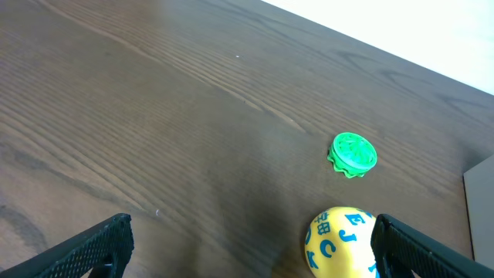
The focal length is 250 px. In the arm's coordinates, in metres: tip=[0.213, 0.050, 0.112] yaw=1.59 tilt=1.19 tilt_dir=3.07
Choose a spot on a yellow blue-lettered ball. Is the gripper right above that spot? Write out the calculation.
Yellow blue-lettered ball: at (338, 250)
Going straight down, the gripper lands: below the image
Error right in the image ≈ 0.078 m
Error up in the image ≈ 0.018 m
Image right, in the arm's axes = (cos(yaw), sin(yaw)) = (cos(1.59), sin(1.59)) = (-0.019, 1.000)
Image up, in the arm's axes = (-sin(yaw), cos(yaw)) = (-1.000, -0.019)
Move = error right × image right + error up × image up = 0.078 × (-0.019, 1.000) + 0.018 × (-1.000, -0.019) = (-0.019, 0.078) m
Goal = tip + move = (0.213, 0.050) + (-0.019, 0.078) = (0.194, 0.128) m
Length of the move = √((-0.019)² + 0.078²) = 0.080 m
Lined up (within 0.02 m)? 0.080 ≥ 0.02, so no
